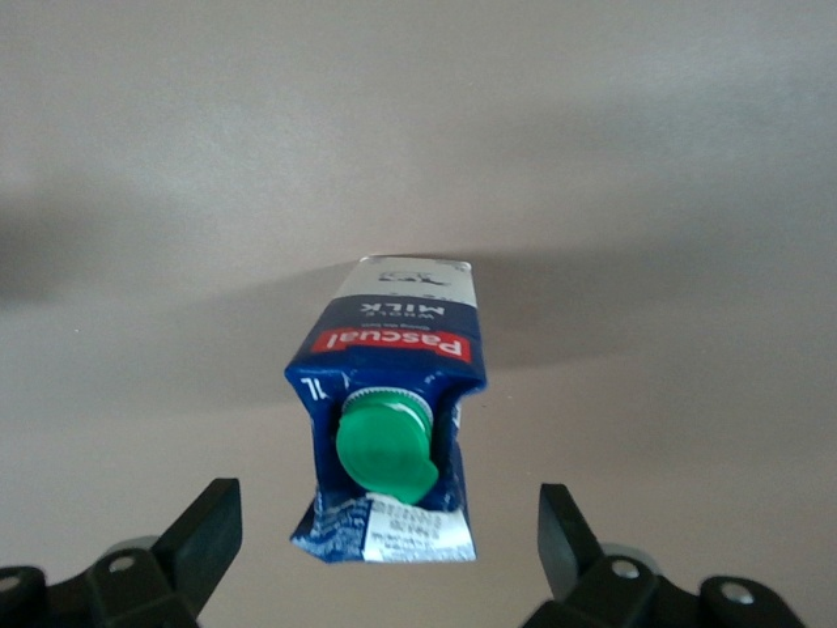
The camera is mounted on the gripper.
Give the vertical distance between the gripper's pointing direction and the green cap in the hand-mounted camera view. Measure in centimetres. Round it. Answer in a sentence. The up/down move of the end effector in its own frame that lines it up with the green cap is 3 cm up.
